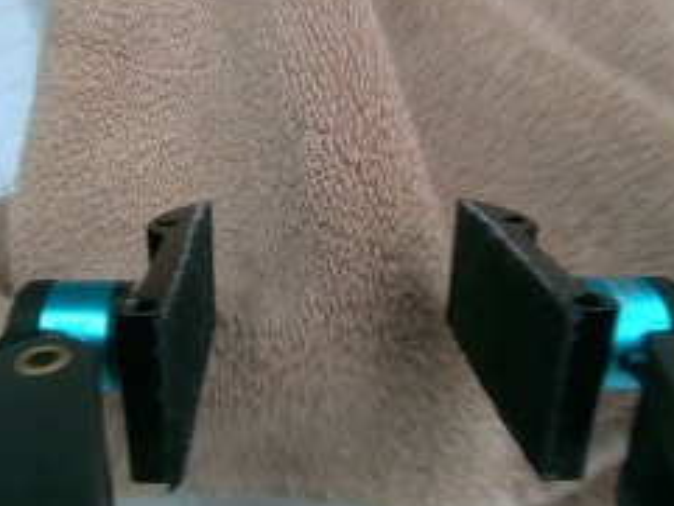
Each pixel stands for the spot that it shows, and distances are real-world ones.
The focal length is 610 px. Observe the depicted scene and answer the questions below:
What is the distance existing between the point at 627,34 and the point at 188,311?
169mm

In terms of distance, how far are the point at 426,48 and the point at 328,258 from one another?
88mm

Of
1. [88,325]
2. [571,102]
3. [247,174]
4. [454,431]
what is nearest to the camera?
[88,325]

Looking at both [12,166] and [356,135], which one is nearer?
[356,135]

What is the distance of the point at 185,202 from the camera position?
0.146 m

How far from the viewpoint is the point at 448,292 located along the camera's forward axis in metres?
0.127

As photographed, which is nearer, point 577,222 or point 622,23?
point 577,222

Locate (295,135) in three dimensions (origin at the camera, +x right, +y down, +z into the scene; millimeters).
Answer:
(-9, -26, 132)

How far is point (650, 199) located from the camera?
15.8 cm

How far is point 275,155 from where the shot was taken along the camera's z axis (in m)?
0.136

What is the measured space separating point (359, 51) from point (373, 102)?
0.047 feet

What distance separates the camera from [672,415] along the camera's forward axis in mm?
67

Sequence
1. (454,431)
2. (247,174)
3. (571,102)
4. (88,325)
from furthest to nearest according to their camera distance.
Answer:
1. (571,102)
2. (247,174)
3. (454,431)
4. (88,325)

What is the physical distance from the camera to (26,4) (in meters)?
0.211

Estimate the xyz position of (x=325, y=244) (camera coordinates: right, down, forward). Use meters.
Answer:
(-0.003, -0.002, 0.125)

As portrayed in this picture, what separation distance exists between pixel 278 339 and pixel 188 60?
0.081 meters

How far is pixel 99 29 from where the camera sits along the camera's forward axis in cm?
15.6

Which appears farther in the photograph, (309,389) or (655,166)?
(655,166)

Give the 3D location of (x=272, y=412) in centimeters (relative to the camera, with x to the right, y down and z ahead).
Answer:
(-1.3, 3.2, 12.2)

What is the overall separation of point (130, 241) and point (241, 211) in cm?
2.8

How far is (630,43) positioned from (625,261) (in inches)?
3.04

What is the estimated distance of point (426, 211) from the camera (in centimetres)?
13.2

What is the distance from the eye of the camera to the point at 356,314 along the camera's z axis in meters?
0.124
